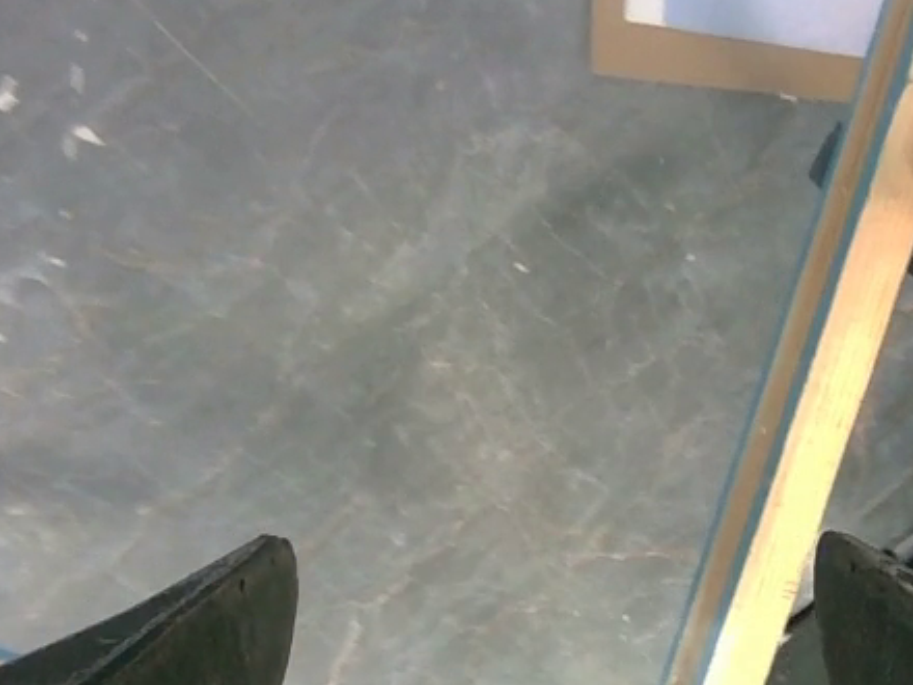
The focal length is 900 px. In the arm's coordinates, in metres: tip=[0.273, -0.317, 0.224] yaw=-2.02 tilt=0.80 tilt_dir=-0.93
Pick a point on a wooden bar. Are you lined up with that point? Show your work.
Wooden bar: pixel (831, 395)
Going straight down, the gripper lands at: (317, 392)
Gap right in the image ≈ 0.084 m
Gap up in the image ≈ 0.016 m
Image right, in the arm's axes = (cos(yaw), sin(yaw)) = (cos(-2.02), sin(-2.02)) = (-0.434, -0.901)
Image up, in the arm's axes = (-sin(yaw), cos(yaw)) = (0.901, -0.434)
Move = gap right × image right + gap up × image up = 0.084 × (-0.434, -0.901) + 0.016 × (0.901, -0.434) = (-0.022, -0.083) m
Goal = tip + move = (0.273, -0.317) + (-0.022, -0.083) = (0.251, -0.400) m
Distance to move = √((-0.022)² + (-0.083)²) = 0.086 m
Lined up (within 0.02 m)? 0.086 ≥ 0.02, so no
